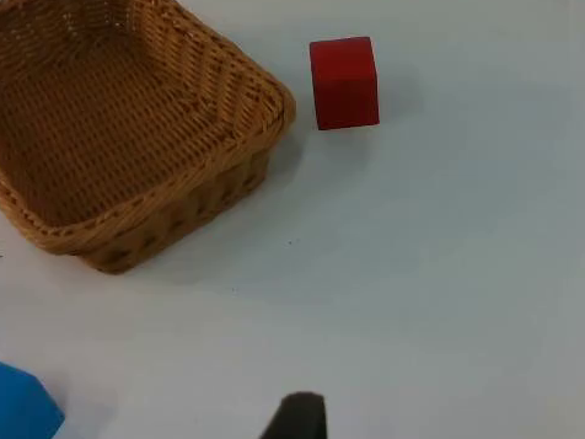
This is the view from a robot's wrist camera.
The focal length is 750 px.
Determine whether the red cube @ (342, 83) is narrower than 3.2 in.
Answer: yes
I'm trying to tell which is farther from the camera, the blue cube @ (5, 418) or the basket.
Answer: the basket
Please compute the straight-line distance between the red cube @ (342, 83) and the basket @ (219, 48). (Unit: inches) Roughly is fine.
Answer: 4 in
